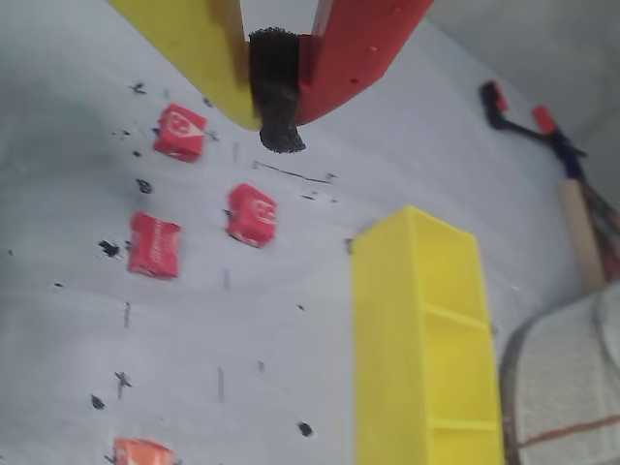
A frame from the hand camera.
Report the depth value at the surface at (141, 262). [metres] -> It's roughly 0.229 m from the lens.
